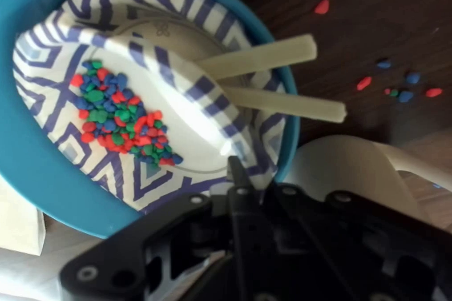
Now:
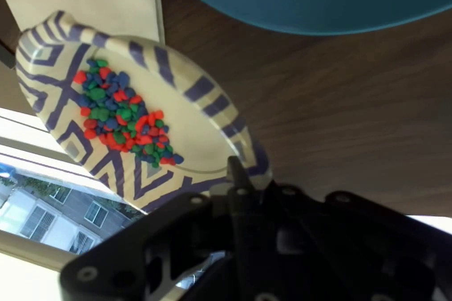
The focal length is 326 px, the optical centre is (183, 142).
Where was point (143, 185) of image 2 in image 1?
moved
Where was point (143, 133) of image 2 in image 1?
moved
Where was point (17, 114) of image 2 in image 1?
out of view
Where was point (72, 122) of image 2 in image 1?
moved
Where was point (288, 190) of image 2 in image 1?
on the gripper
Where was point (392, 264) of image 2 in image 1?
on the gripper
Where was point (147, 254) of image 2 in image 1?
on the gripper
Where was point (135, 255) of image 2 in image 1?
on the gripper
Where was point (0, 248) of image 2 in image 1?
out of view
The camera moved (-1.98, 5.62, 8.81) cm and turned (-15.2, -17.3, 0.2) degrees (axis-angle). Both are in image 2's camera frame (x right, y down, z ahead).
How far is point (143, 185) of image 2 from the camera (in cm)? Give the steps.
In image 1: it moved, so can't triangulate
Depth ≈ 22.0 cm
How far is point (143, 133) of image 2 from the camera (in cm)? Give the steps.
In image 1: it moved, so can't triangulate
Depth ≈ 20.2 cm
